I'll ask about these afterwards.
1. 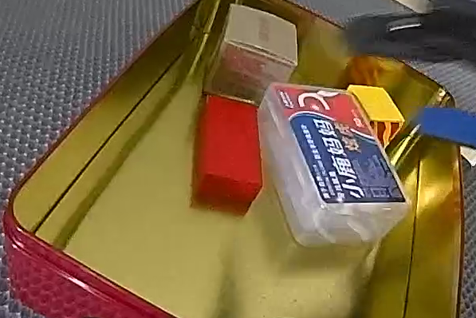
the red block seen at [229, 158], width 3.4 centimetres
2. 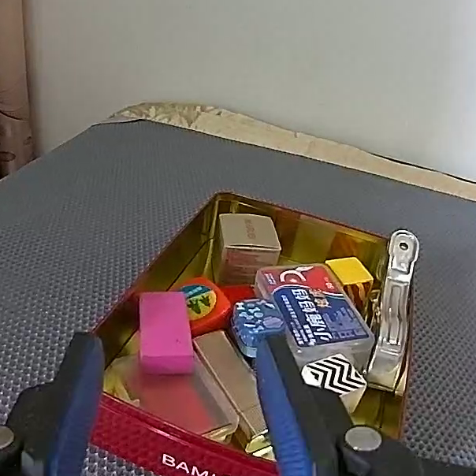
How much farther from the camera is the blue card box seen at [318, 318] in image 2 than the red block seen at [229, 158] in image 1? 6.2 centimetres
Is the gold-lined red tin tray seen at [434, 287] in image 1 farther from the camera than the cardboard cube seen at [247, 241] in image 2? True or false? false
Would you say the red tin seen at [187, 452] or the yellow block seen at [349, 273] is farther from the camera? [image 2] the yellow block
